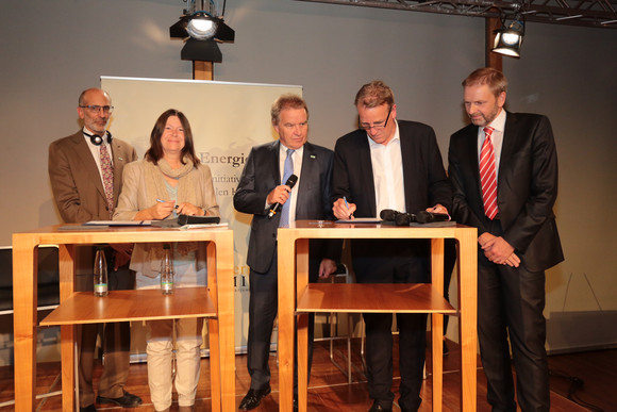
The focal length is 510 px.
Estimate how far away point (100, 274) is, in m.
2.531
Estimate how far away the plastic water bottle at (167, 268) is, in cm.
256.1
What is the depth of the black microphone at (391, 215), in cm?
228.1
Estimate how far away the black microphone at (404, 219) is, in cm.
213.1
